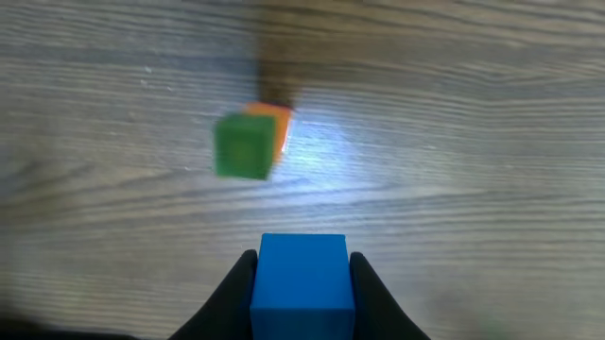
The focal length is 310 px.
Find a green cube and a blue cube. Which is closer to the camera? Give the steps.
Green cube: pixel (244, 132), depth ~ 13.9 cm
Blue cube: pixel (303, 302), depth ~ 7.6 cm
Comparison: 7.6 < 13.9
Answer: blue cube
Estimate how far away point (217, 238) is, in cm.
28.2
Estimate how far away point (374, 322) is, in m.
0.067
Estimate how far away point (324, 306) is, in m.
0.076
